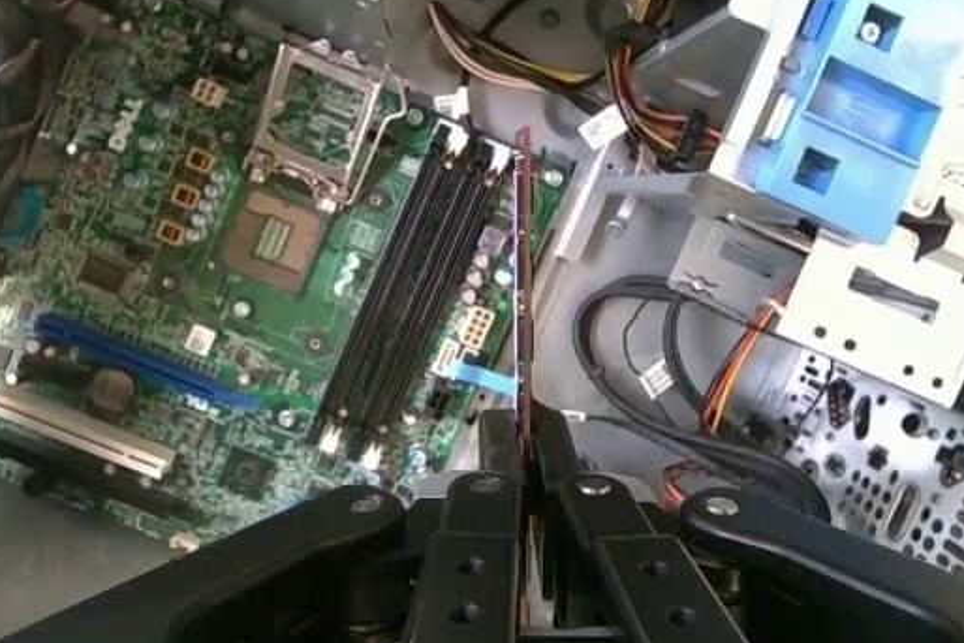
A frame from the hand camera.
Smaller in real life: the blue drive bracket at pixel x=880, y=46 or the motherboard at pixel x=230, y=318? blue drive bracket
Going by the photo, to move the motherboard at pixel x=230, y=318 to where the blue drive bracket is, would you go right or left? right
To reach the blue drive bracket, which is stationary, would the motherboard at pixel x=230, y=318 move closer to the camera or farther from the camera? closer
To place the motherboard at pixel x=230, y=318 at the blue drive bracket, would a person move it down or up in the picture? up
